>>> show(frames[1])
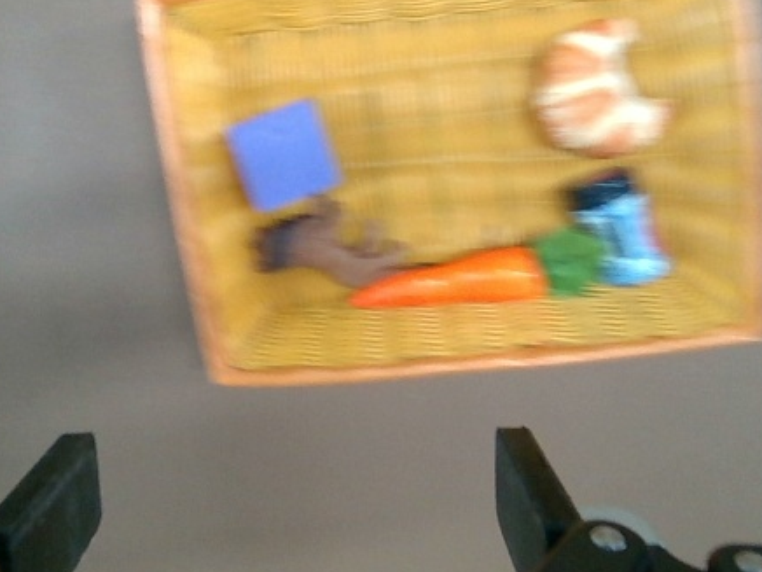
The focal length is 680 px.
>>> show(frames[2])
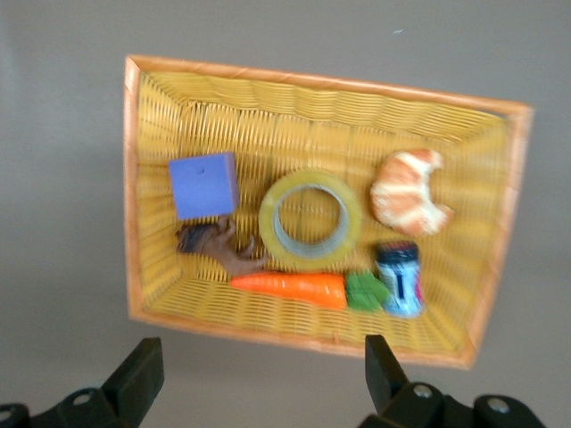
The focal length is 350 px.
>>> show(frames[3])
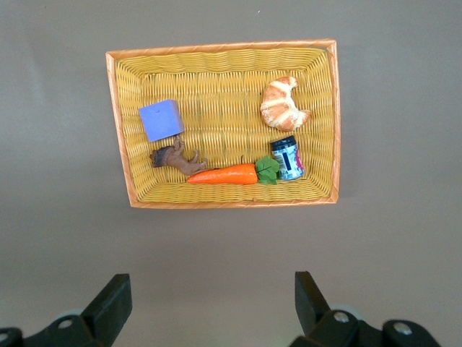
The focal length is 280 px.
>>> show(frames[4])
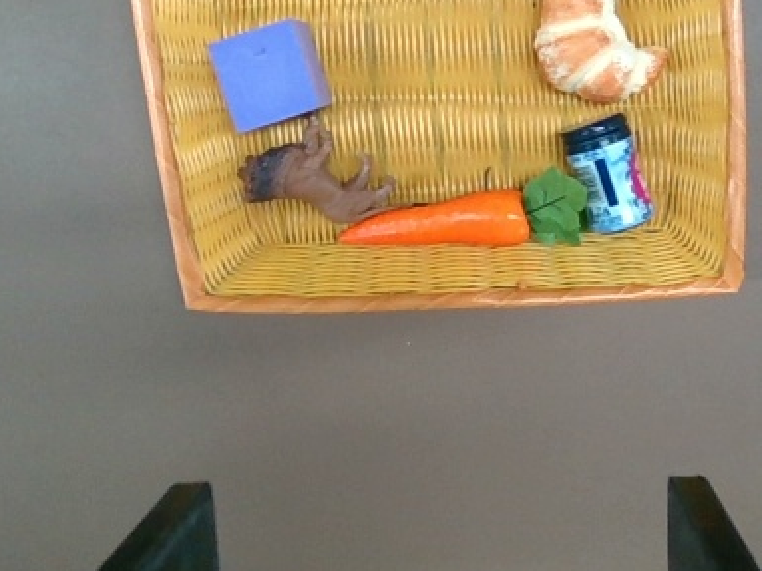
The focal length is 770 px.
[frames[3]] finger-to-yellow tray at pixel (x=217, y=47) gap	15.7 in
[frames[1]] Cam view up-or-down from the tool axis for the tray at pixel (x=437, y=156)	up
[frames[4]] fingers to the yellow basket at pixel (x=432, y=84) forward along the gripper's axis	16.4 in
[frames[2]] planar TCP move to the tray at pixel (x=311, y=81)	right 1.4 in; up 6.5 in
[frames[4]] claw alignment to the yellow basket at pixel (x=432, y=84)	left 1.2 in; up 4.1 in
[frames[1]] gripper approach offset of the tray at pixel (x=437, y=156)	13.9 in
